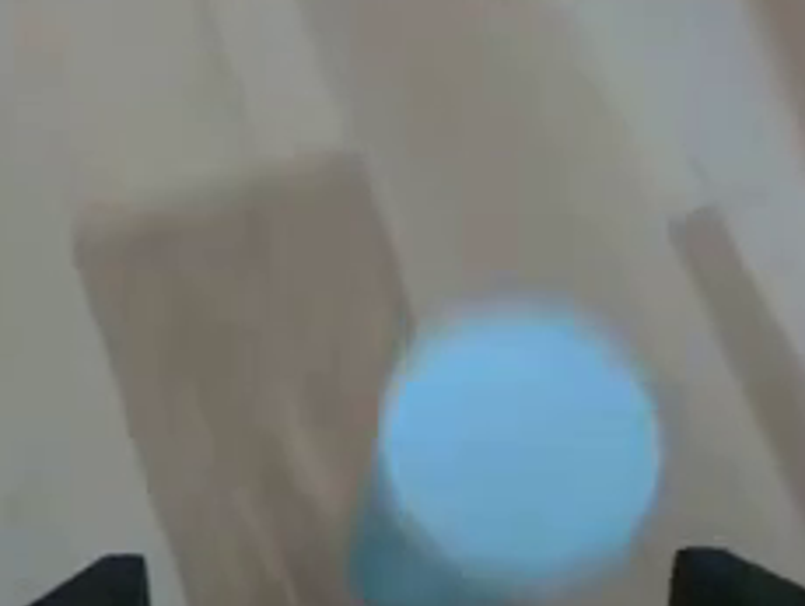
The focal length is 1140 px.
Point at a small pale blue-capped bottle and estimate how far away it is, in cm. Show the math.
Location: (516, 460)
Endpoints: (379, 440), (652, 501)
Size in the image = √((652 - 379)² + (501 - 440)²) = 280 px
Actual size ≈ 2.6 cm
Distance = focal length × actual size / size in the image = 1140 × 2.6 / 280 = 10.6 cm
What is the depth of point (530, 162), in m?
0.185
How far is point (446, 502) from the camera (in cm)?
10.4
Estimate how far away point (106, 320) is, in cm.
17.3
